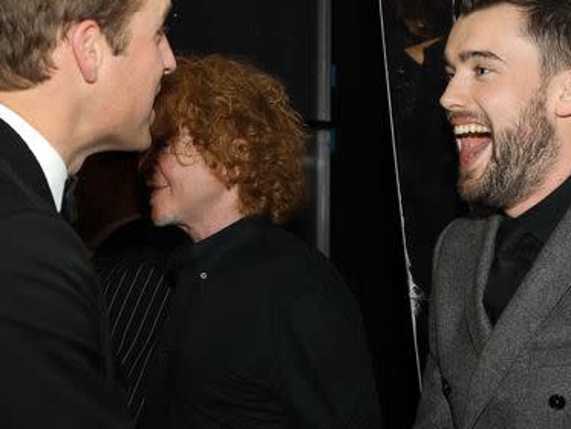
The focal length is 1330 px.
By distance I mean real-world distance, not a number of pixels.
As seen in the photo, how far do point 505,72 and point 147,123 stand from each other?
0.63 metres

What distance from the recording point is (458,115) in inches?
88.5

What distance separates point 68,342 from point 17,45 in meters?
0.43

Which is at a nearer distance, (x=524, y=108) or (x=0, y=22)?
(x=0, y=22)

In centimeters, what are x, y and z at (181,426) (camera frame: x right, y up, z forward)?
(-20, -40, 251)

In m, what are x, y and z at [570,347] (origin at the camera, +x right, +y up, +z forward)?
(0.42, -0.19, 1.97)

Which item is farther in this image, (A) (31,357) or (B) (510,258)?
(B) (510,258)

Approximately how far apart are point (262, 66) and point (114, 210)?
626 mm

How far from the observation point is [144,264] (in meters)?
2.97

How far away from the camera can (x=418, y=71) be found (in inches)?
107

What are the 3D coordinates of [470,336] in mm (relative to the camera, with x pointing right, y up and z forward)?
(301, -198, 2172)

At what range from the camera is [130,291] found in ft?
9.50

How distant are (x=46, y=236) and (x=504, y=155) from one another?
0.88 m

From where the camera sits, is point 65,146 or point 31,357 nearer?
point 31,357

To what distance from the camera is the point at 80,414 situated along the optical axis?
1.55 m

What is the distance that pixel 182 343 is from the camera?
8.34 feet

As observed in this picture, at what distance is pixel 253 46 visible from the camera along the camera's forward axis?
352cm

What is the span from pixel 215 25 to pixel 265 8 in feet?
0.67

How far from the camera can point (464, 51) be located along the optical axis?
225 centimetres

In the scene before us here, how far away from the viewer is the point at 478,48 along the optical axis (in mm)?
2210

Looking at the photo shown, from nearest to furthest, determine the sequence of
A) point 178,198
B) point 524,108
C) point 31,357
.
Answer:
point 31,357 < point 524,108 < point 178,198

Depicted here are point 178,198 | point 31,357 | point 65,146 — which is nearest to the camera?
point 31,357

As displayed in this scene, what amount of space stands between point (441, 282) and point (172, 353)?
57cm
